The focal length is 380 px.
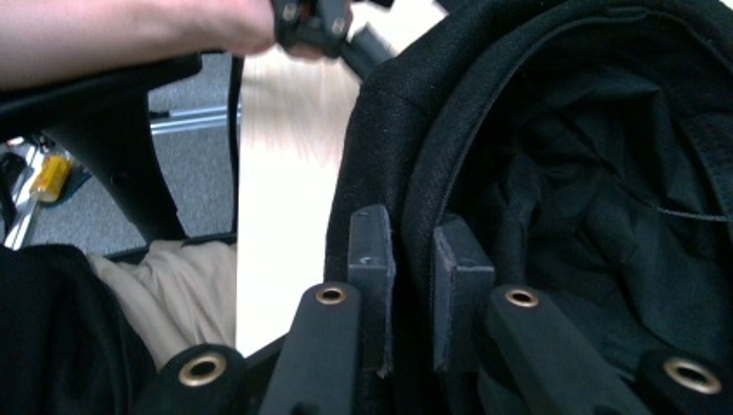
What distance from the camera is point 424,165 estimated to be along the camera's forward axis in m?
0.093

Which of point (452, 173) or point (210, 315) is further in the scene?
point (210, 315)

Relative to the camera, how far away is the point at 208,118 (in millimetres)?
1175

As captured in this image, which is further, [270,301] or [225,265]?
[225,265]

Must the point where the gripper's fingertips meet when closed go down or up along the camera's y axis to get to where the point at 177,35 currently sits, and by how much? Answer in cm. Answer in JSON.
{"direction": "up", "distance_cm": 12.3}

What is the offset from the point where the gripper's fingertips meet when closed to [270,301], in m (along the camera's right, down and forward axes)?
(-0.073, 0.058, 0.142)

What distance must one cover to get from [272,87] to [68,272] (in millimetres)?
237

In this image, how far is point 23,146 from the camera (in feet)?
3.808

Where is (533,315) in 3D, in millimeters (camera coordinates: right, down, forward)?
(28, 18, 63)

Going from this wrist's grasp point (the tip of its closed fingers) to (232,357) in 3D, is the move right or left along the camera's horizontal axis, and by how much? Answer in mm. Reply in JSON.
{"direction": "left", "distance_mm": 29}

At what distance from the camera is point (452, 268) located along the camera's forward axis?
0.238 ft

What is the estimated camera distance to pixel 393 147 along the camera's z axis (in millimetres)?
98

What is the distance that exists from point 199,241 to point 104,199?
0.892 meters

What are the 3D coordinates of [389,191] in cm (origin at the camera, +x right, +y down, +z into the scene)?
(0.6, -0.4, 9.8)

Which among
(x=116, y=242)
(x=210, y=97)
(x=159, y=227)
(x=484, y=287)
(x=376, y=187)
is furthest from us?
(x=210, y=97)

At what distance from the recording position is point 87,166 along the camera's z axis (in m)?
0.399

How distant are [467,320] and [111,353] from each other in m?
0.308

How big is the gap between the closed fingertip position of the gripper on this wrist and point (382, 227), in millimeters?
24

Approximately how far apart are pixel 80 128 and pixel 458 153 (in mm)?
381

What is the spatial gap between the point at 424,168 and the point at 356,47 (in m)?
0.117

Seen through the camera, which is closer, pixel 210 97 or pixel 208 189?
pixel 208 189

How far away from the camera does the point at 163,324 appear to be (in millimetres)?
334

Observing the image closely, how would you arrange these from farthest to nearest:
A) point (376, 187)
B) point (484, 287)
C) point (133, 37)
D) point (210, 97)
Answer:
point (210, 97), point (133, 37), point (376, 187), point (484, 287)

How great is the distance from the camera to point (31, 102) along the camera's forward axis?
0.258 metres

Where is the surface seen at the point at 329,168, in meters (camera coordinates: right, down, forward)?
(-0.030, -0.032, 0.310)

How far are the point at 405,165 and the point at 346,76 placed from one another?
29.0 centimetres

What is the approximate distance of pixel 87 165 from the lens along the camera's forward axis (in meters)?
0.392
